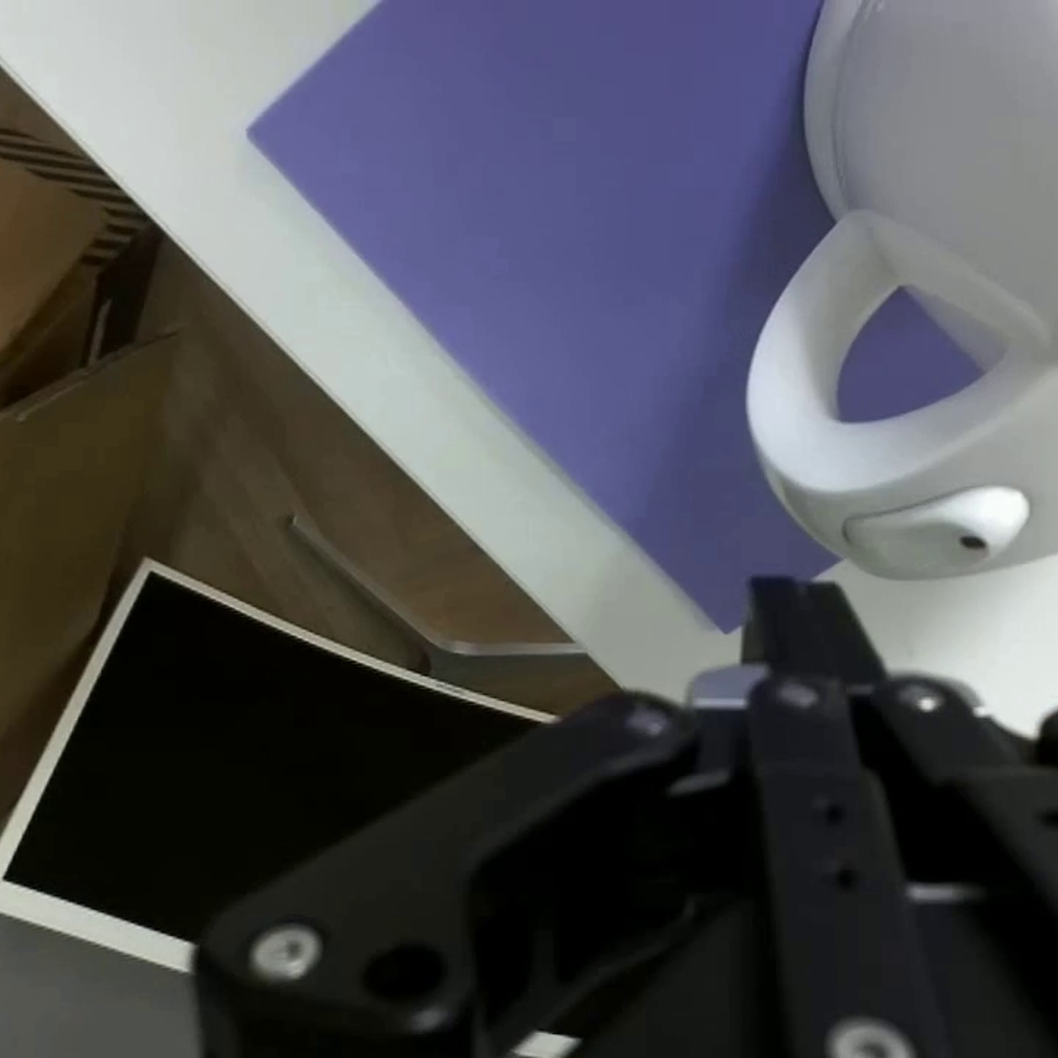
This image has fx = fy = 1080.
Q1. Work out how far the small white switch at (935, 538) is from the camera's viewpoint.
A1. 21.8 cm

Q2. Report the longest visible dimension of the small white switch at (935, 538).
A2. 3.8 cm

